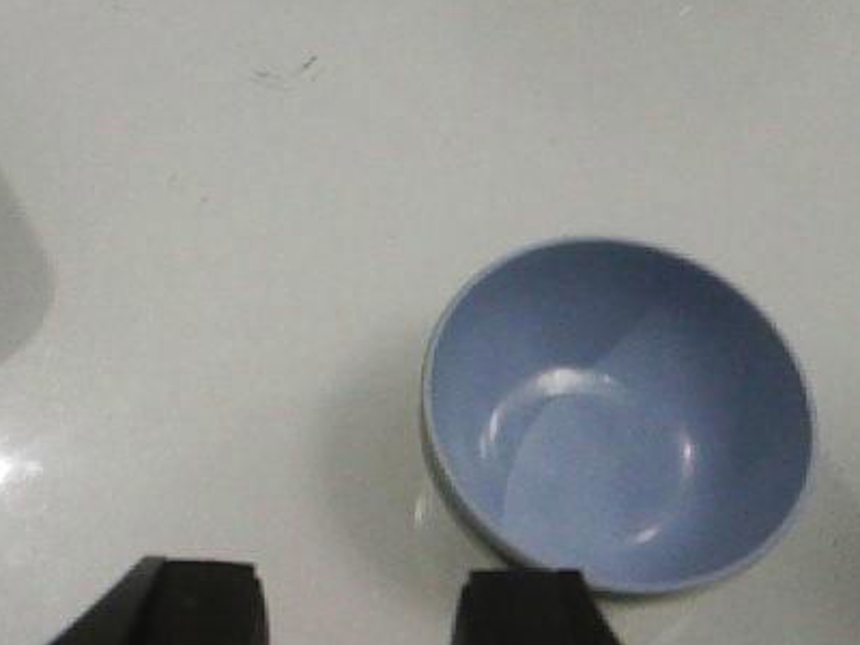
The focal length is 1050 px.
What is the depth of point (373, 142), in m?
0.491
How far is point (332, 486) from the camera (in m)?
0.419
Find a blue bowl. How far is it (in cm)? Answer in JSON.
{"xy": [620, 416], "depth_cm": 41.0}
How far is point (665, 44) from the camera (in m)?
0.512
